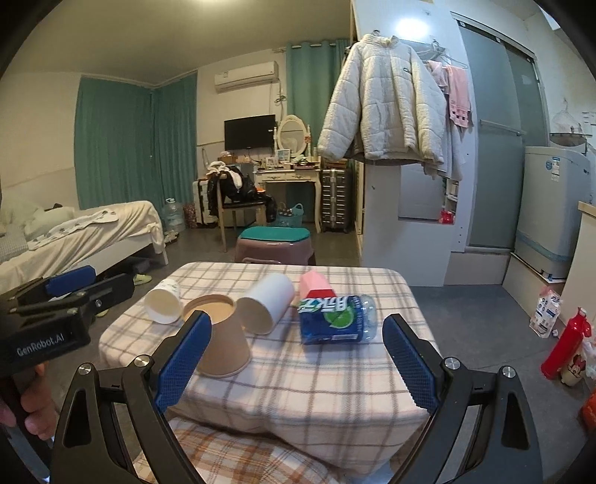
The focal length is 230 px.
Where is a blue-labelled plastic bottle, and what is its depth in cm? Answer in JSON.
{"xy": [335, 318], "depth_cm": 29.8}
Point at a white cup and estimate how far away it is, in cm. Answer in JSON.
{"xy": [266, 303], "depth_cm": 32.9}
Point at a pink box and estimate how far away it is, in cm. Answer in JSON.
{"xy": [317, 287], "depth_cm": 36.7}
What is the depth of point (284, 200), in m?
2.787
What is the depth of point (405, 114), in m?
0.887
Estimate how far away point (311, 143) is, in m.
2.586
